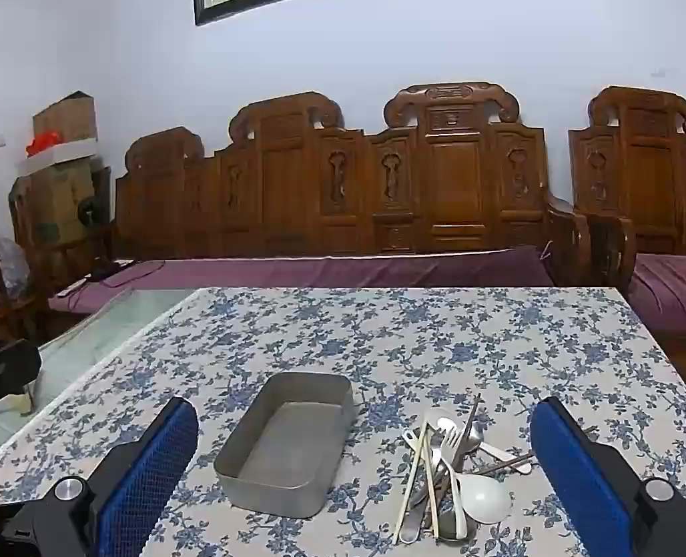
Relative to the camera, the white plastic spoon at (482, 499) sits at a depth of 36.5 cm.
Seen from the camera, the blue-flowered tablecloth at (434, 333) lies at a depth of 74.2 cm.
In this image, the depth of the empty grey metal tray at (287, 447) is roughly 50.0 cm.
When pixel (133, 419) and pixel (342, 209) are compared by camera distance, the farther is pixel (342, 209).
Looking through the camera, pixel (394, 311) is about 85.0 cm away.
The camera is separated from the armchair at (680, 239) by 120.2 cm.
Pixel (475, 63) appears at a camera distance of 138.3 cm.
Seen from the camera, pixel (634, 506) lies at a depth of 5.8 cm.
